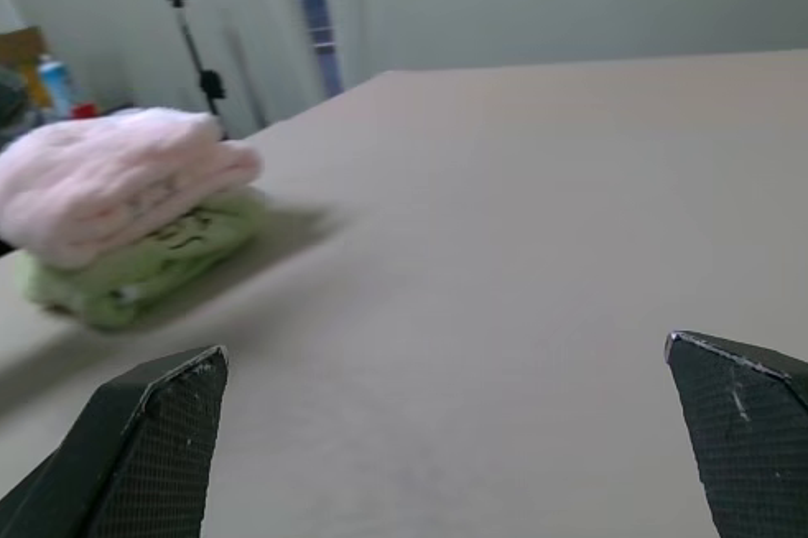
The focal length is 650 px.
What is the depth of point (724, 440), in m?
0.09
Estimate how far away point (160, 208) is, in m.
0.43
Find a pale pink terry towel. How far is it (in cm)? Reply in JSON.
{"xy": [117, 180], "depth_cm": 40.4}
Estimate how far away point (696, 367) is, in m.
0.09
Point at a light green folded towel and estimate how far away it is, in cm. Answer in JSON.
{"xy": [150, 267], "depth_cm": 42.5}
